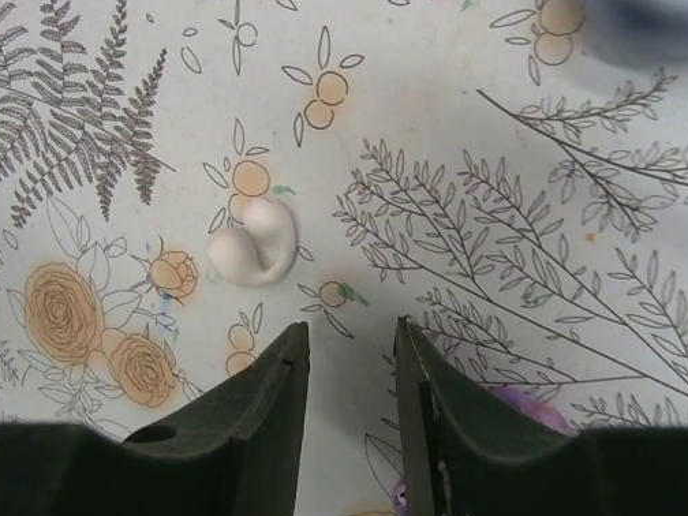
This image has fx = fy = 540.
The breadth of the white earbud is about 0.8 inches.
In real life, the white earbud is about 1.1 inches long.
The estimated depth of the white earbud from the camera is 6.4 inches.
